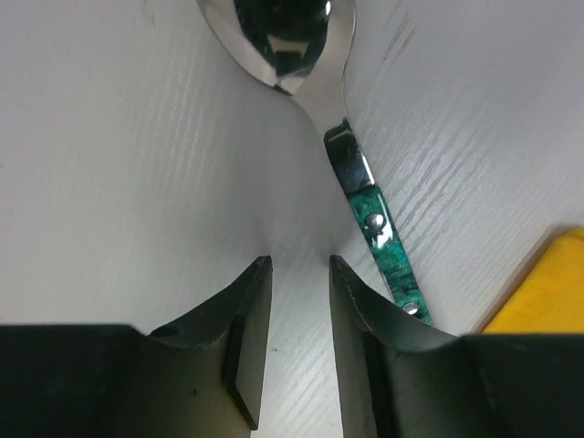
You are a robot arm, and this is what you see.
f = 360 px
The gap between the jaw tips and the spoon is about 3.3 inches.
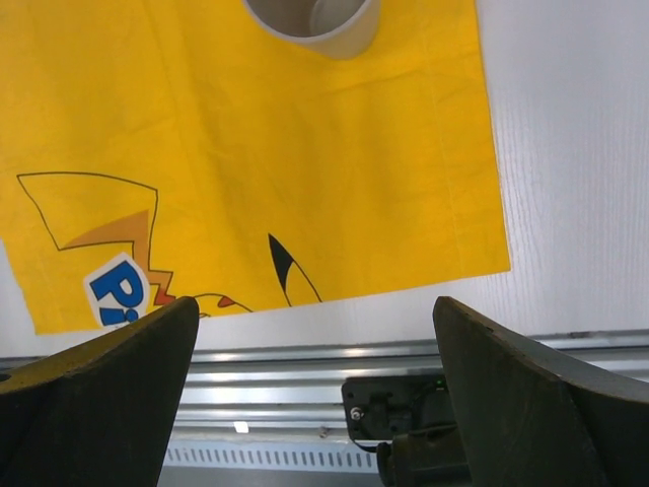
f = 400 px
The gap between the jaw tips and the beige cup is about 6.3 inches.
